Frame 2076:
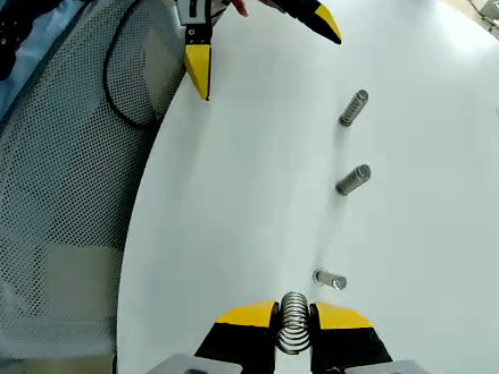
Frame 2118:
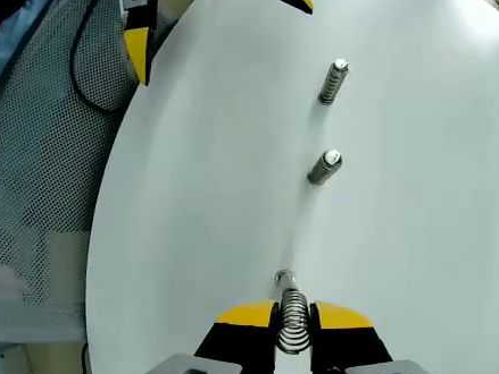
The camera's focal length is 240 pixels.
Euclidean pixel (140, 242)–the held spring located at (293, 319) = 17 cm
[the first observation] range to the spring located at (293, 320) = 9 cm
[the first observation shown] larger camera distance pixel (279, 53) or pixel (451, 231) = pixel (279, 53)
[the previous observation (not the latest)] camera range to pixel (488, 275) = 20 cm
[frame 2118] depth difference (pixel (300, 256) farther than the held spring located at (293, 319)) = 11 cm
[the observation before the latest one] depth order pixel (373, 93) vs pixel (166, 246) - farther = pixel (373, 93)
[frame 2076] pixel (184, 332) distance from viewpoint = 21 cm
